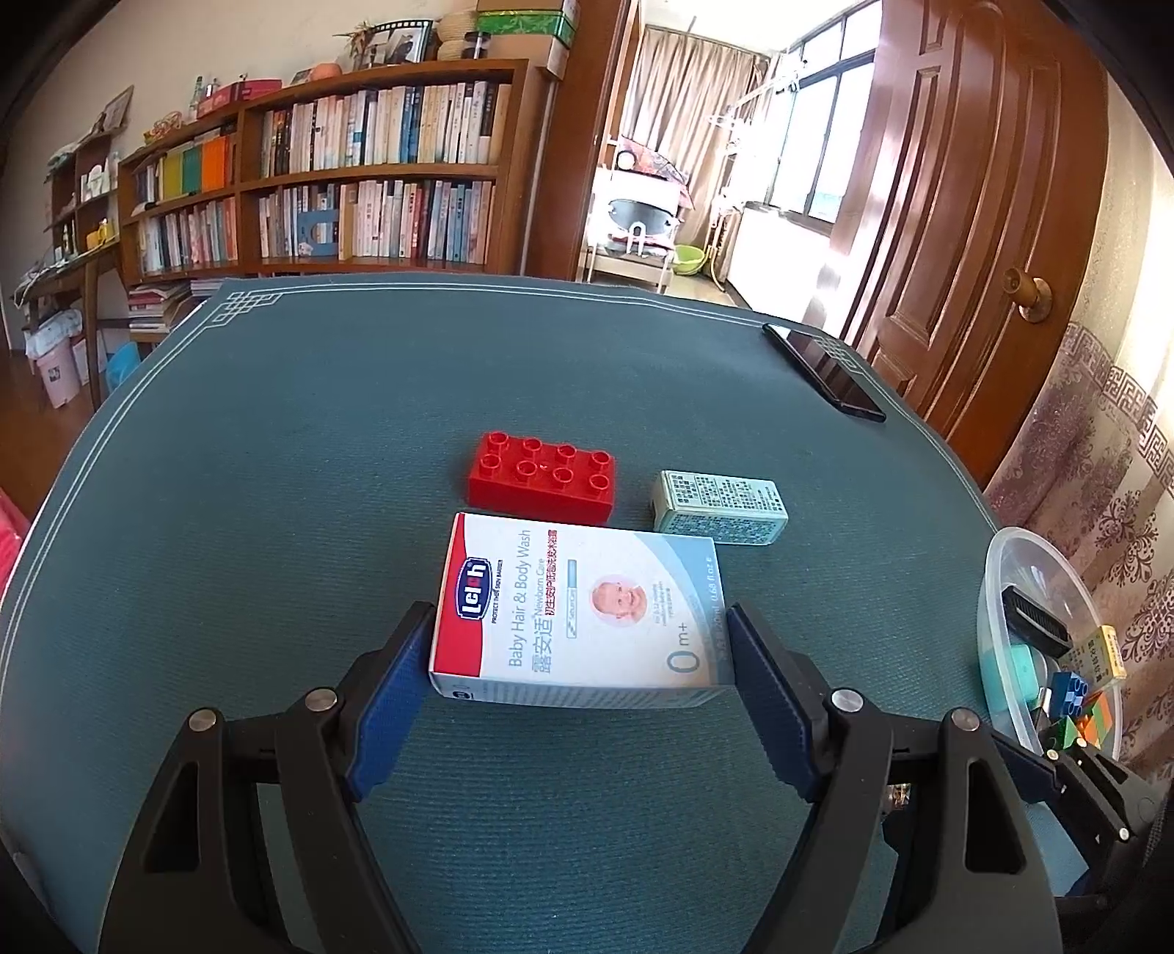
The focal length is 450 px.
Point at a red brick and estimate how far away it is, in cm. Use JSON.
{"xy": [544, 478], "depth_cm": 19.5}
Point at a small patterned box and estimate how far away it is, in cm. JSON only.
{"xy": [720, 507], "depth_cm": 19.6}
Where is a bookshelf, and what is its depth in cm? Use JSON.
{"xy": [331, 177], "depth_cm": 78.8}
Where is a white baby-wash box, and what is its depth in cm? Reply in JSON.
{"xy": [580, 610], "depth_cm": 10.7}
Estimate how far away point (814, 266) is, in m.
2.303
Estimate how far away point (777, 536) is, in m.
0.212
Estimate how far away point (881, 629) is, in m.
0.187
